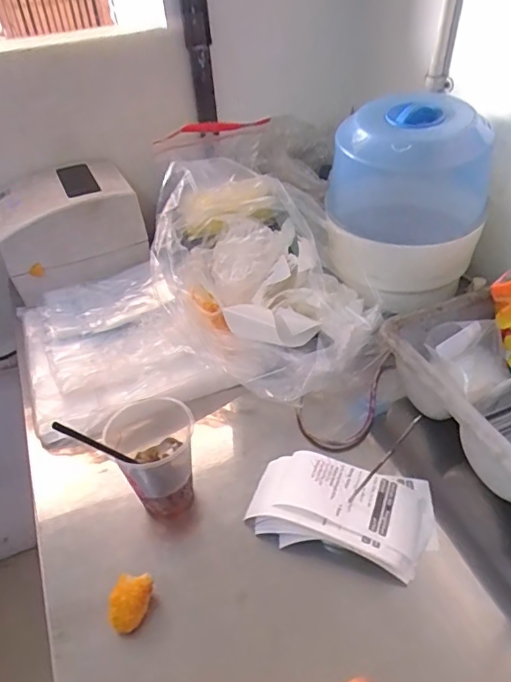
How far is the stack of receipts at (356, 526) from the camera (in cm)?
51.6
